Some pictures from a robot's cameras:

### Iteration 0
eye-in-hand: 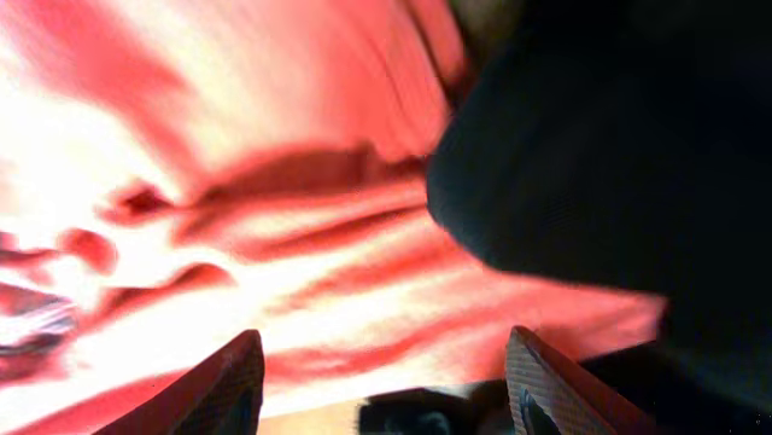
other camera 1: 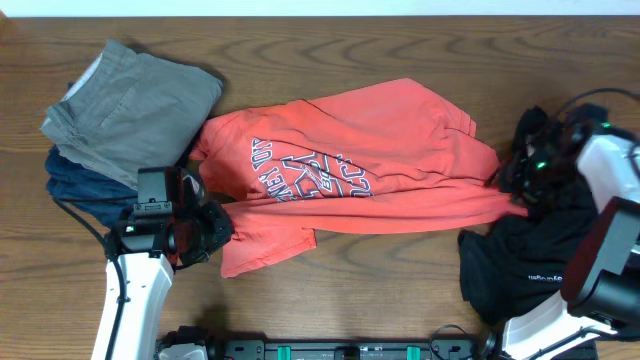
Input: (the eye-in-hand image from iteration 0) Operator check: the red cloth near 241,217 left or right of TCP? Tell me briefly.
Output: Confirmed: left.

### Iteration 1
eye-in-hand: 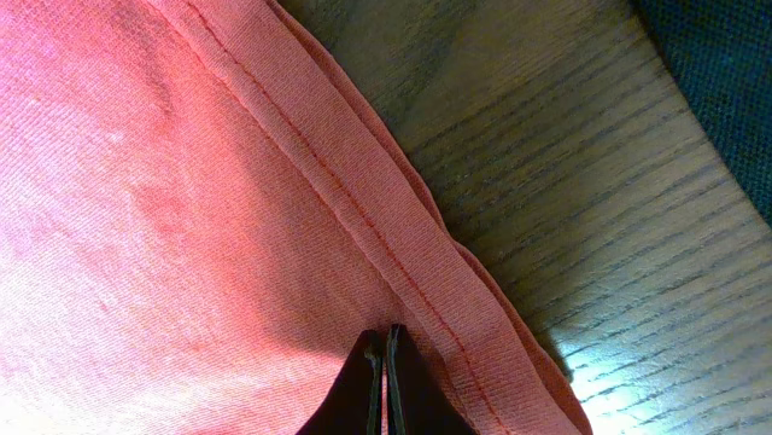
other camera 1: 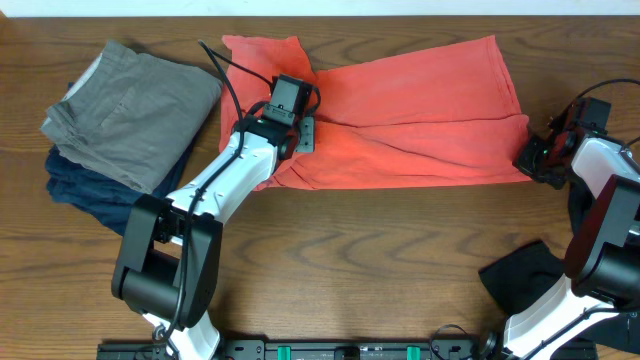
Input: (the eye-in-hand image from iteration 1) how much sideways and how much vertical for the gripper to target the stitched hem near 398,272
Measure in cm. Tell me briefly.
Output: Shift it 0.4 centimeters to the right and 2.4 centimeters up.
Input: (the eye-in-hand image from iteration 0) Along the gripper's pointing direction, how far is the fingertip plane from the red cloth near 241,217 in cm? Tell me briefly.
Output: 7.1 centimeters along the approach axis.
